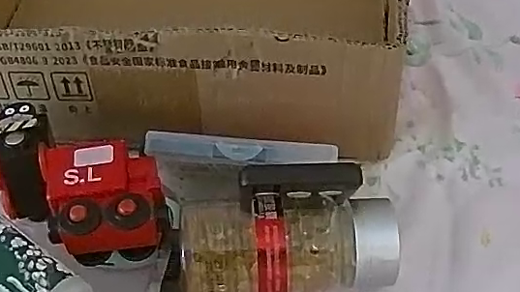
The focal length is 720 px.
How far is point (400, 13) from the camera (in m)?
0.335
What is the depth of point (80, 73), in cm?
34.0
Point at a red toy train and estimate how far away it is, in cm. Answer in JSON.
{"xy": [96, 192], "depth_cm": 29.8}
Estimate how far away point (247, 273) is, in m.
0.292
